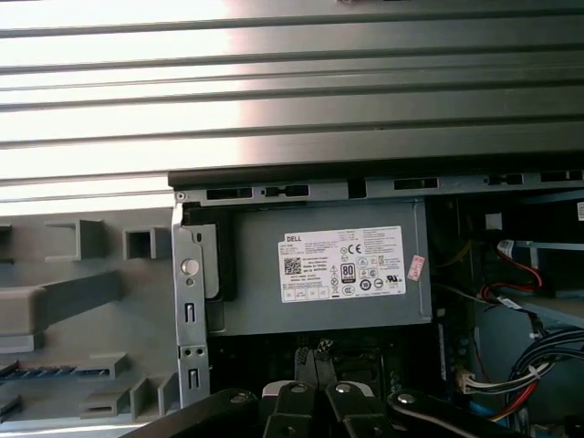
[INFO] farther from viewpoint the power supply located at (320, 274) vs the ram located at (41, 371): the ram
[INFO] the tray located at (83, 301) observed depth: 30.4cm
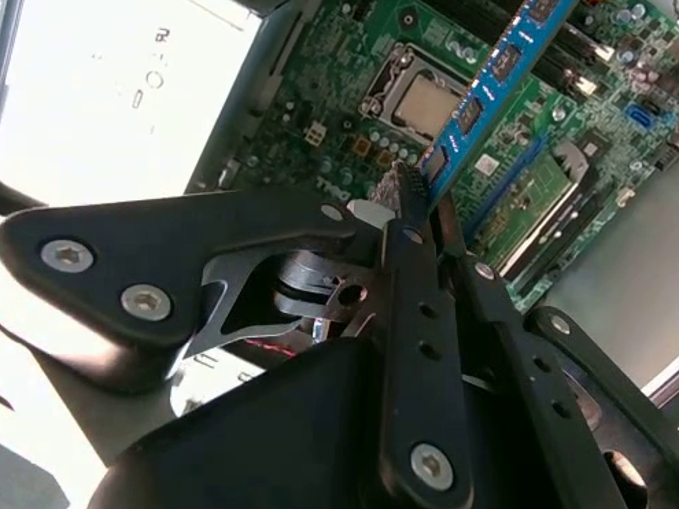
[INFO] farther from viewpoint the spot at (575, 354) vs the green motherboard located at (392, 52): the green motherboard located at (392, 52)
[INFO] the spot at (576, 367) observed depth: 10.9cm
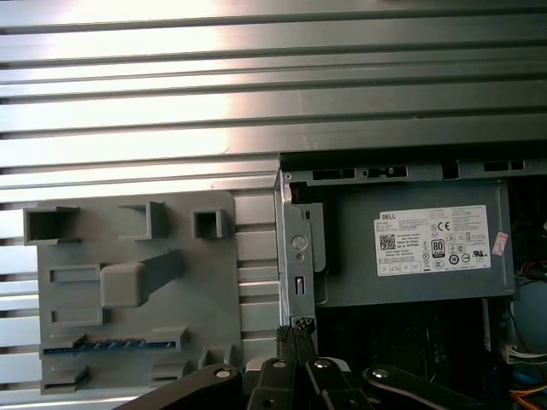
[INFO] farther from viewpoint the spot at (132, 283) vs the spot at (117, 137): the spot at (117, 137)
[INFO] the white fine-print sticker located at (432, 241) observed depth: 22.5cm
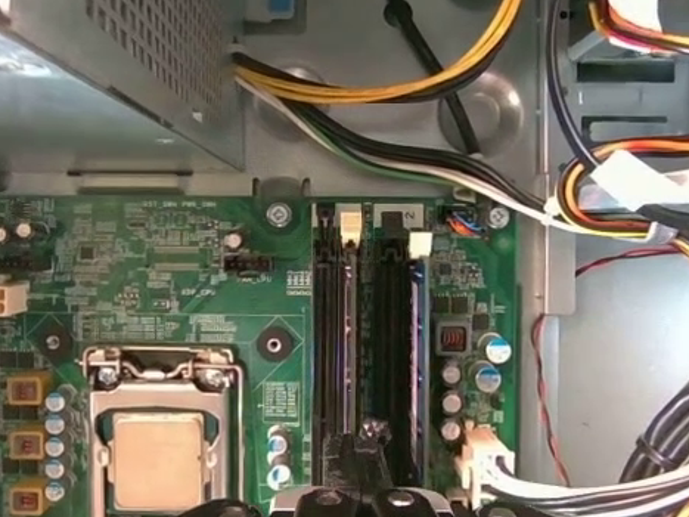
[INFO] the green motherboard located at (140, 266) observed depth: 19.3cm
